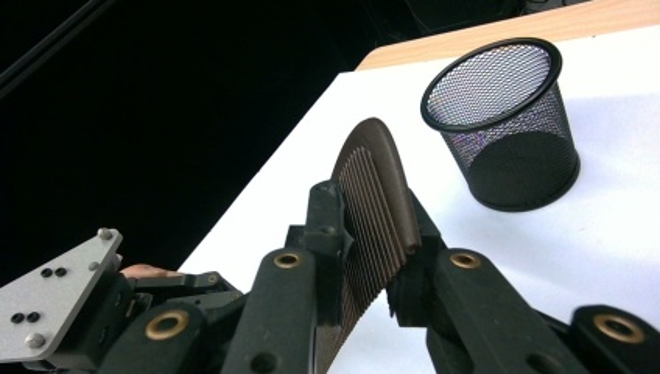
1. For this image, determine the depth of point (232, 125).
1.264 meters.
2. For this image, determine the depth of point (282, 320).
0.057 meters.
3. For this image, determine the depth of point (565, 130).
0.228 meters.
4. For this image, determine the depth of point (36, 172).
0.902 meters.
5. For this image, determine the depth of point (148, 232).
1.112 meters.
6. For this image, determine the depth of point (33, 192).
0.904 meters.
